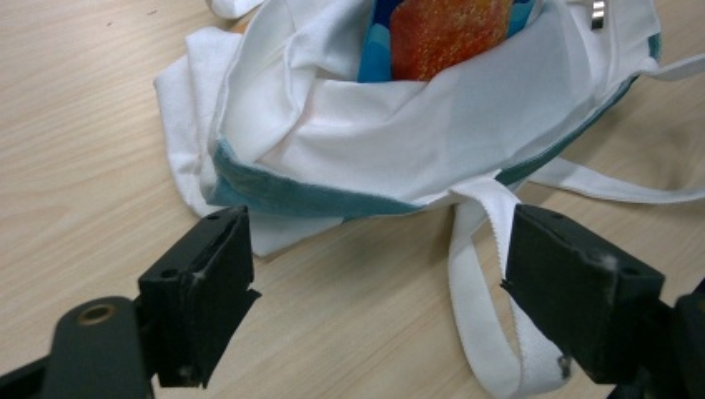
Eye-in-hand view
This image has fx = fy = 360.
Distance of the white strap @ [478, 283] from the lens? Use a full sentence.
The distance between the lens and the white strap @ [478, 283] is 18.8 centimetres.
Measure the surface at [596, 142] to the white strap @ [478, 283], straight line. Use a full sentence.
The 3D distance between the surface at [596, 142] and the white strap @ [478, 283] comes to 15.2 centimetres.
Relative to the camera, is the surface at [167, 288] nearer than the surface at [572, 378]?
Yep
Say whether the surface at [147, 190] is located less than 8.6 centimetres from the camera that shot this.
Nope
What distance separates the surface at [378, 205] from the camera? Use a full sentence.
Seen from the camera, the surface at [378, 205] lies at a depth of 15.4 centimetres.
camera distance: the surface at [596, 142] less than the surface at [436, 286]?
Nope
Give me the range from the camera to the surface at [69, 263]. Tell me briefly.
The scene depth at the surface at [69, 263] is 18.4 centimetres.
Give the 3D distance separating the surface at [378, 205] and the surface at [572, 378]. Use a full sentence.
In the real scene, the surface at [378, 205] and the surface at [572, 378] are separated by 12.5 centimetres, point to point.
